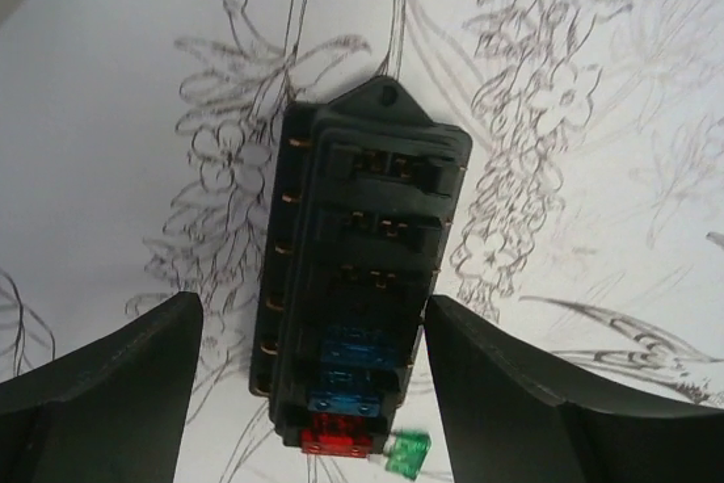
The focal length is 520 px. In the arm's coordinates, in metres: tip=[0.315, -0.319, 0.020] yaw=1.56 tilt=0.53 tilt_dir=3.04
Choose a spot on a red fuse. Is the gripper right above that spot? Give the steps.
Red fuse: at (336, 436)
Going straight down, the gripper lands at: (296, 303)
Gap right in the image ≈ 0.011 m
Gap up in the image ≈ -0.037 m
Image right, in the arm's axes = (cos(yaw), sin(yaw)) = (cos(1.56), sin(1.56)) = (0.011, 1.000)
Image up, in the arm's axes = (-sin(yaw), cos(yaw)) = (-1.000, 0.011)
Move = gap right × image right + gap up × image up = 0.011 × (0.011, 1.000) + (-0.037) × (-1.000, 0.011) = (0.037, 0.011) m
New position = tip + move = (0.315, -0.319) + (0.037, 0.011) = (0.352, -0.308) m
Distance to move = √(0.037² + 0.011²) = 0.039 m
Lined up (within 0.02 m)? 0.039 ≥ 0.02, so no
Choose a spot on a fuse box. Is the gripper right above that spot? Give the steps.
Fuse box: at (367, 180)
Going straight down, the gripper lands at: (296, 303)
Gap right in the image ≈ 0.019 m
Gap up in the image ≈ 0.038 m
Image right, in the arm's axes = (cos(yaw), sin(yaw)) = (cos(1.56), sin(1.56)) = (0.011, 1.000)
Image up, in the arm's axes = (-sin(yaw), cos(yaw)) = (-1.000, 0.011)
Move = gap right × image right + gap up × image up = 0.019 × (0.011, 1.000) + 0.038 × (-1.000, 0.011) = (-0.038, 0.019) m
New position = tip + move = (0.315, -0.319) + (-0.038, 0.019) = (0.277, -0.300) m
Distance to move = √((-0.038)² + 0.019²) = 0.042 m
Lined up (within 0.02 m)? 0.042 ≥ 0.02, so no
